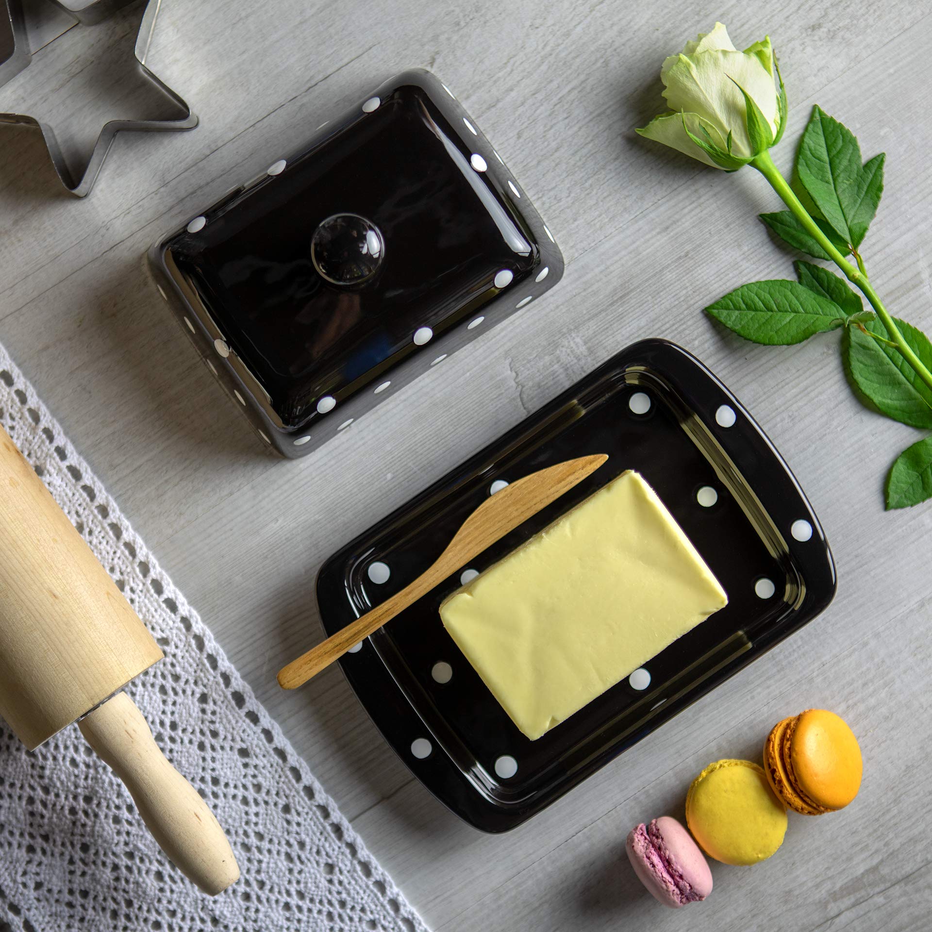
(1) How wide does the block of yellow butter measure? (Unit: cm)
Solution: 6.5
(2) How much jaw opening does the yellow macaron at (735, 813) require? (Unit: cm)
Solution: 4.5
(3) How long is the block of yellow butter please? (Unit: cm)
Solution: 9.7
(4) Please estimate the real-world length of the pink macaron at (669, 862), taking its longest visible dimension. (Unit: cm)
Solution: 3.9
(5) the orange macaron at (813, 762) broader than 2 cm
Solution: yes
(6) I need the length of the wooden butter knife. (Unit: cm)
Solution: 15.5
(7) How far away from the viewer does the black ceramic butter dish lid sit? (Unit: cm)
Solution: 41.5
